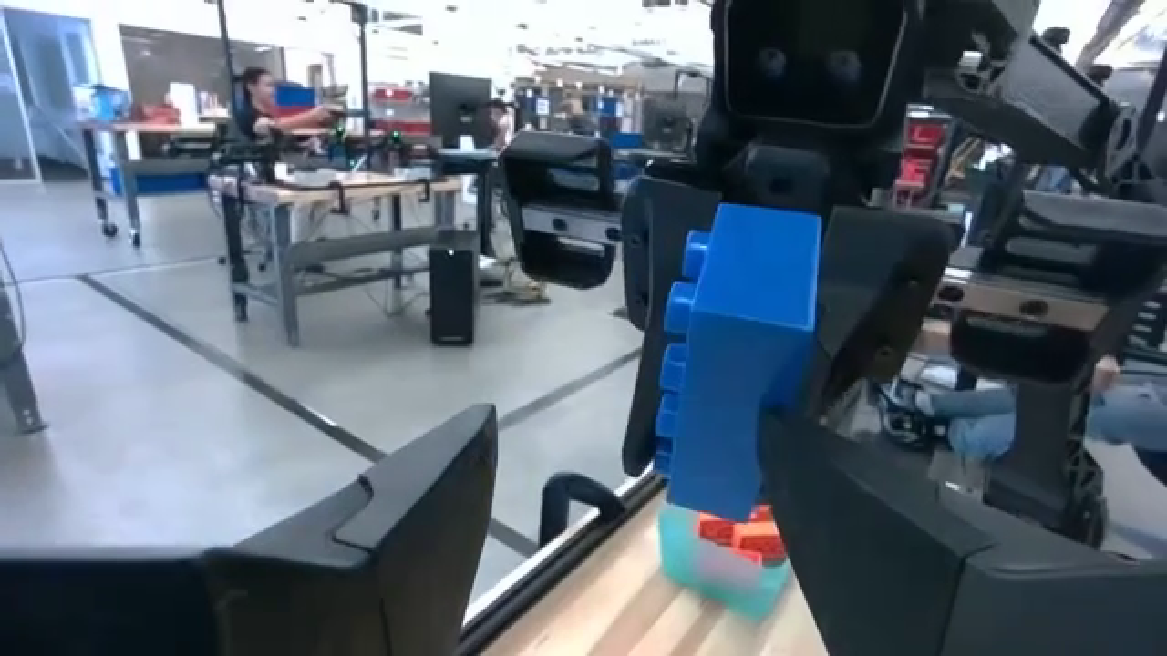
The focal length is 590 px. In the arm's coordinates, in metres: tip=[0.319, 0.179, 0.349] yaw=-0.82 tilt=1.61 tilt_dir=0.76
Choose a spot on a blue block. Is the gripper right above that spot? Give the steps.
Blue block: pixel (741, 365)
Where the gripper would land: (642, 436)
Gap right in the image ≈ 0.016 m
Gap up in the image ≈ -0.004 m
Image right, in the arm's axes = (cos(yaw), sin(yaw)) = (cos(-0.82), sin(-0.82)) = (0.682, -0.731)
Image up, in the arm's axes = (-sin(yaw), cos(yaw)) = (0.731, 0.682)
Move = gap right · image right + gap up · image up = 0.016 · (0.682, -0.731) + (-0.004) · (0.731, 0.682) = (0.008, -0.014) m
Target = tip + move = (0.319, 0.179) + (0.008, -0.014) = (0.327, 0.165) m
Distance to move = √(0.008² + (-0.014)²) = 0.016 m
Lined up (within 0.02 m)? 0.016 < 0.02, so yes
